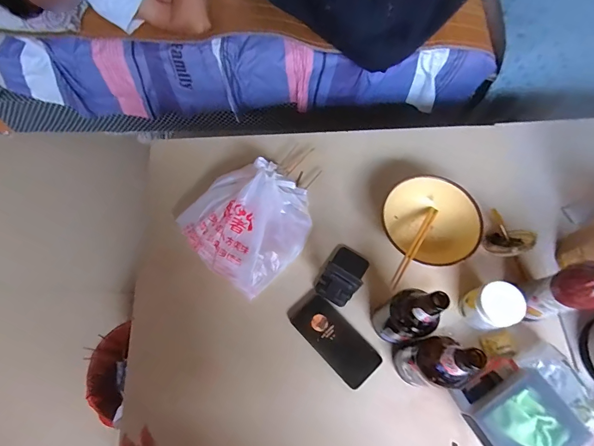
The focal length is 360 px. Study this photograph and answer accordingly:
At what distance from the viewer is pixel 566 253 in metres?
0.738

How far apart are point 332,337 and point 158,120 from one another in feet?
3.406

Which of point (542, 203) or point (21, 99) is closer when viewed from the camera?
point (542, 203)

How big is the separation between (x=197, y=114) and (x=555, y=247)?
1100mm

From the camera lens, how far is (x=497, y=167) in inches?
34.00

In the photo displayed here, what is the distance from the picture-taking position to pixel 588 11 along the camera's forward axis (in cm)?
113.3

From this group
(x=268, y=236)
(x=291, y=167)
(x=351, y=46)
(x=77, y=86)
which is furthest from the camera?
(x=77, y=86)

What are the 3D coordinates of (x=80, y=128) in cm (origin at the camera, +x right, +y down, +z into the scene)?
(-84.7, -36.4, 133.3)

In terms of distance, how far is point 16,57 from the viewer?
1069mm

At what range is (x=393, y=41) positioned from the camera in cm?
106.4

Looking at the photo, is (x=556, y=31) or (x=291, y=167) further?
(x=556, y=31)

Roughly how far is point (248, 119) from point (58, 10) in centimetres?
67.2

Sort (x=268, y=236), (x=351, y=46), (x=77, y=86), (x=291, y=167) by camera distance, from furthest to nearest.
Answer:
1. (x=77, y=86)
2. (x=351, y=46)
3. (x=291, y=167)
4. (x=268, y=236)

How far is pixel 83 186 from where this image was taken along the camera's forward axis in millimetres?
1545

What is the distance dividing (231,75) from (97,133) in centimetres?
61.2

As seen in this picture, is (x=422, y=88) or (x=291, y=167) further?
(x=422, y=88)

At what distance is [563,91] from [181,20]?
1235mm

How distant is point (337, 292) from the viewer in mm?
632

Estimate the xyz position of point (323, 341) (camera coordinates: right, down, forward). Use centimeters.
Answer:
(4.5, 22.5, 68.1)

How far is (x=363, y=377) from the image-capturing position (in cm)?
65.3

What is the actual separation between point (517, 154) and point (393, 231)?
369 mm

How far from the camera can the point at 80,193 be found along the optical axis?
1.565 metres

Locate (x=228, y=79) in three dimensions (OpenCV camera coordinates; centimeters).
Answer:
(-22.9, -45.7, 115.4)
